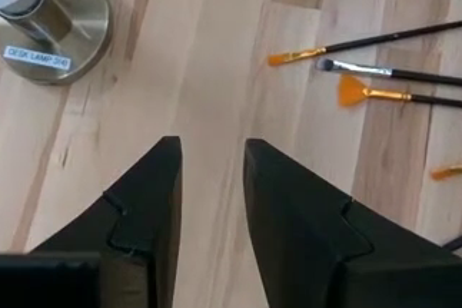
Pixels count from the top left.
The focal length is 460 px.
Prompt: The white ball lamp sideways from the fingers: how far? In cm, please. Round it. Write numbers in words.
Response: Left nine centimetres

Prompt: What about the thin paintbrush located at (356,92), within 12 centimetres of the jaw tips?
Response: No

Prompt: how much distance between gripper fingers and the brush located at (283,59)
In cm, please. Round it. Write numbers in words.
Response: Twenty-five centimetres

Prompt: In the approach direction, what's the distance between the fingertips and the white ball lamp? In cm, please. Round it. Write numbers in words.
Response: Twenty-one centimetres

